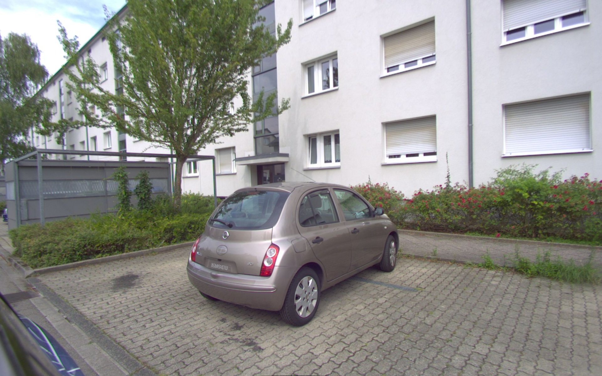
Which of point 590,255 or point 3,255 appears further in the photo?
point 3,255

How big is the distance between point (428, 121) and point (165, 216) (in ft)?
26.7

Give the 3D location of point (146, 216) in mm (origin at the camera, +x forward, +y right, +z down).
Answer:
(8044, -3846, 730)

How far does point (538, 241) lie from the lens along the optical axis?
20.8ft

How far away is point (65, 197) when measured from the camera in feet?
31.1

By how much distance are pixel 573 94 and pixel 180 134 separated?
9.68m

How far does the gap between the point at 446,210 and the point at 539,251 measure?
2057 millimetres

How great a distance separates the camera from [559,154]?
7455 mm

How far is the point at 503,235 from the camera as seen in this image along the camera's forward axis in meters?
7.07

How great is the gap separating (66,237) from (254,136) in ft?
30.4

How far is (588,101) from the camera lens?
7292 millimetres

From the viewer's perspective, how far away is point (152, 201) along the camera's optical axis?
8.47 meters

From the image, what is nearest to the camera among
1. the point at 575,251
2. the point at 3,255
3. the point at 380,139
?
the point at 575,251

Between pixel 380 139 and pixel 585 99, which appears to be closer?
pixel 585 99

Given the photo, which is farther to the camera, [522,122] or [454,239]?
[522,122]

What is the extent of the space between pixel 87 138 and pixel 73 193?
24.1 meters

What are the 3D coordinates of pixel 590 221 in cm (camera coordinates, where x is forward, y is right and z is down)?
(632, 595, 68)

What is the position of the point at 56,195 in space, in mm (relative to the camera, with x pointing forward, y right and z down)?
(9371, -7173, 254)

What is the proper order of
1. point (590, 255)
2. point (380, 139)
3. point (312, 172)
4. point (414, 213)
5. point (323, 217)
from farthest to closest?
point (312, 172) → point (380, 139) → point (414, 213) → point (590, 255) → point (323, 217)

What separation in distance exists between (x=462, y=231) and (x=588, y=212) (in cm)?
243

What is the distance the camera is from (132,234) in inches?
276

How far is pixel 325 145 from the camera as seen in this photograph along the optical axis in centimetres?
1238

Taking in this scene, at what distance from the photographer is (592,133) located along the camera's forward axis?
7.25 m
